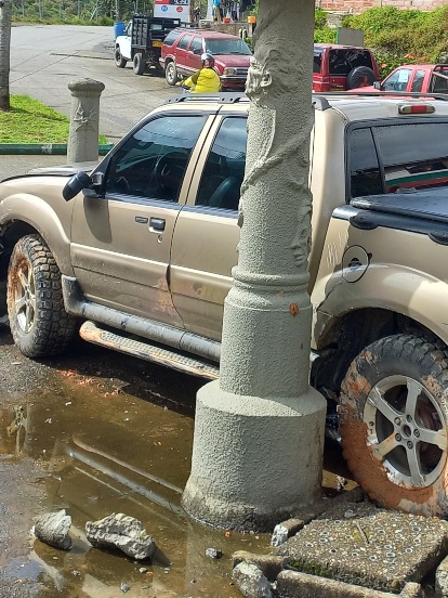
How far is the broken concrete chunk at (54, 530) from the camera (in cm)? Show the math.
Endpoints: (61, 509), (61, 550)
True size ≈ 18.3 cm
Size in pixels = 550 - 509 = 41 px
Focal length ≈ 960 px
Depth = focal length * true size / size in pixels = 960 * 18.3 / 41 = 428.5 cm
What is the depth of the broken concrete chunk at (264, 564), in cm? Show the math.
Endpoints: (231, 559), (282, 569)
True size ≈ 21.9 cm
Size in pixels = sqrt((282 - 231)^2 + (569 - 559)^2) = 52 px
Depth = focal length * true size / size in pixels = 960 * 21.9 / 52 = 404.3 cm
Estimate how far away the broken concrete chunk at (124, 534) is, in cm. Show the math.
Endpoints: (85, 523), (156, 546)
True size ≈ 32.8 cm
Size in pixels = sqrt((156 - 85)^2 + (546 - 523)^2) = 75 px
Depth = focal length * true size / size in pixels = 960 * 32.8 / 75 = 419.8 cm
